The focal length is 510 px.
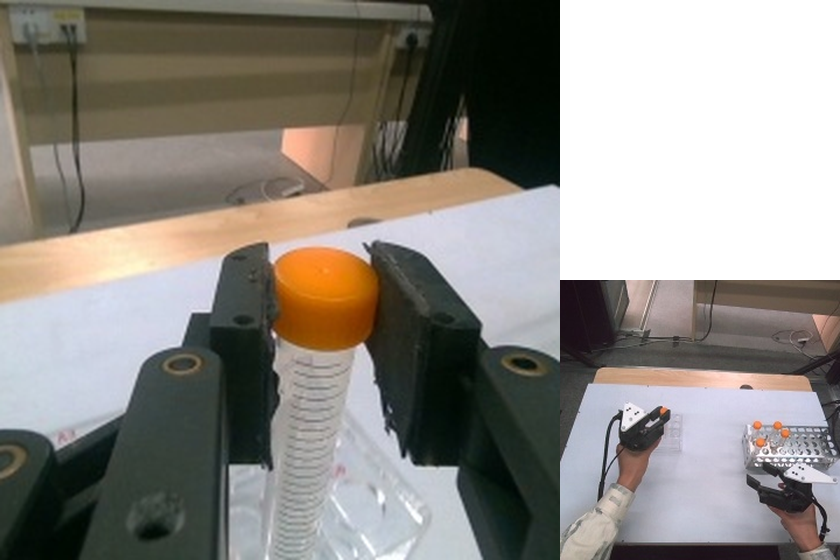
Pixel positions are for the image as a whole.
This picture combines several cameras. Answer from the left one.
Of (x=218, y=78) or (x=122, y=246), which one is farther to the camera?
(x=218, y=78)

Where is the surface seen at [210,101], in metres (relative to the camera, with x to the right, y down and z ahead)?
(-0.209, -0.539, 1.524)

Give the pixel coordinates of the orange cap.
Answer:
(328, 294)

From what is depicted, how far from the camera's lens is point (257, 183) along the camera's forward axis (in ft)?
6.889

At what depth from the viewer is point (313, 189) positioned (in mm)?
2087

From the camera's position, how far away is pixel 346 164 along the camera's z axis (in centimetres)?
194.3

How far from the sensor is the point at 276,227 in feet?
1.535

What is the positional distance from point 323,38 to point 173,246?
135.8 centimetres

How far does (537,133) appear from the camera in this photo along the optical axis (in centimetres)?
124.0

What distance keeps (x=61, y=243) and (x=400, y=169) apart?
1343mm

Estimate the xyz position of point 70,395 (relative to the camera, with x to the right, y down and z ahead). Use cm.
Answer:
(-10.9, 6.0, 26.1)

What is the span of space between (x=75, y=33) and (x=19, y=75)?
0.582 feet

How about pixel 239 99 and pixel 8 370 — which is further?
pixel 239 99

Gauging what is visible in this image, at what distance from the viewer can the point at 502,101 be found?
131.8 cm

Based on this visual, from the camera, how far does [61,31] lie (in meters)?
1.236

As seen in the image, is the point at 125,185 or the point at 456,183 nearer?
the point at 456,183

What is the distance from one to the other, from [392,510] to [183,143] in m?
2.292

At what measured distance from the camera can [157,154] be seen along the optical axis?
221.1 centimetres
